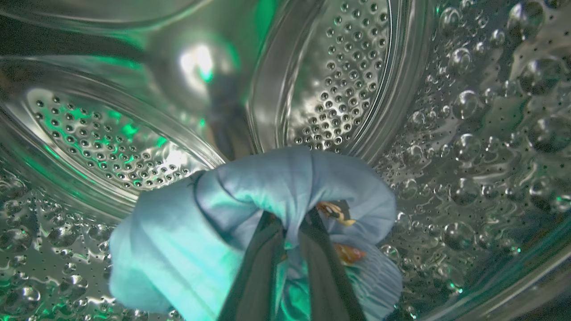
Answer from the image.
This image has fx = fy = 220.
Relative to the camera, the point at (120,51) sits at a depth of 20 centimetres.
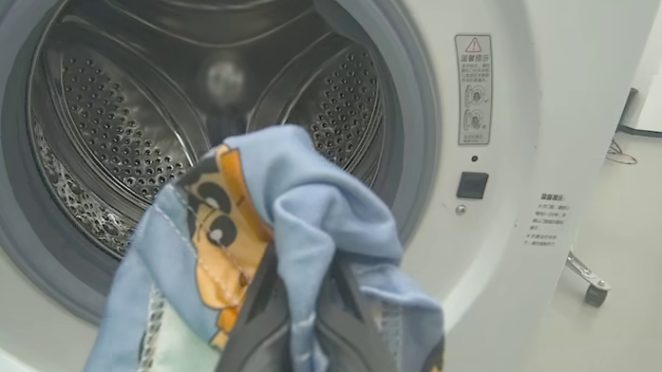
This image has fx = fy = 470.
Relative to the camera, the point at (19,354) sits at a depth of 36 centimetres.
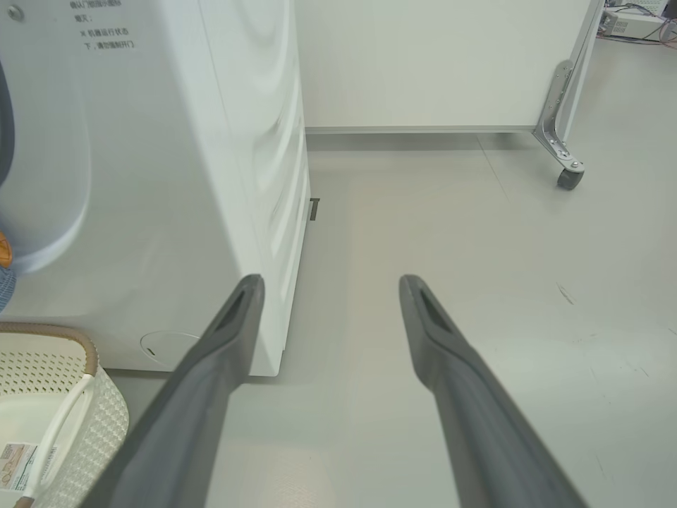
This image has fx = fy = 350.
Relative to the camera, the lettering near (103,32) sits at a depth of 19 centimetres.
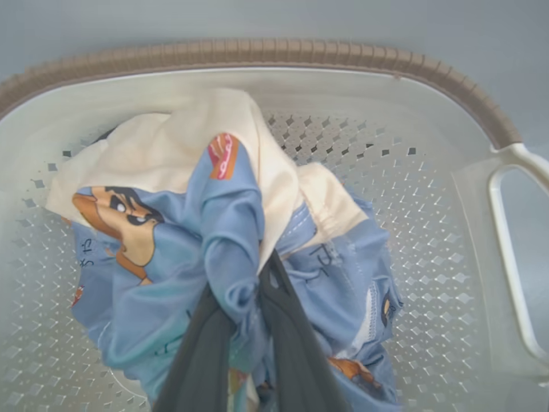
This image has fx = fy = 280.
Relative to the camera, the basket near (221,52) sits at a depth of 16 centimetres.
